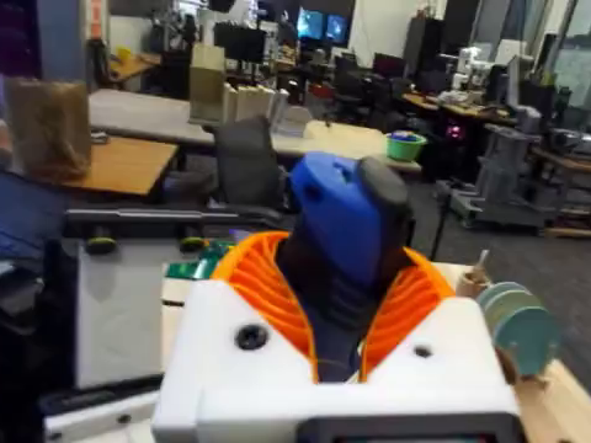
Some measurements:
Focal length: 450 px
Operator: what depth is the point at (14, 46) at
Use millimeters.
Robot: 1687 millimeters
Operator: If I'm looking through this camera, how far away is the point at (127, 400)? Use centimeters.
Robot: 31.4 centimeters
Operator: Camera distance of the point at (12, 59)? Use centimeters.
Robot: 170.3 centimeters
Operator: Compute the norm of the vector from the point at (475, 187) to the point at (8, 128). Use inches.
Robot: 145.2 inches
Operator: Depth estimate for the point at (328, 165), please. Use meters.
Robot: 0.166 meters
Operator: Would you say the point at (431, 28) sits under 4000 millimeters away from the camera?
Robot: No
